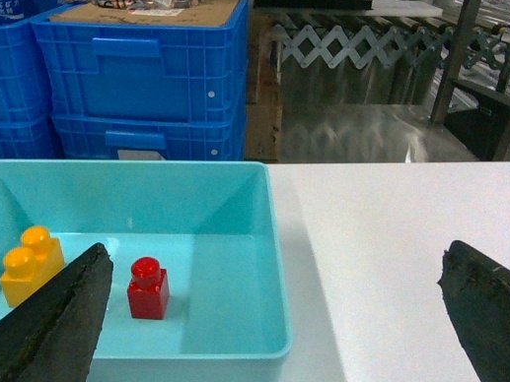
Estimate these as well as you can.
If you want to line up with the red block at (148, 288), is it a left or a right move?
left
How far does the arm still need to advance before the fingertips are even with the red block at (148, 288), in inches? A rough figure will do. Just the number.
7
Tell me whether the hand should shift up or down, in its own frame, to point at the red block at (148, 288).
down
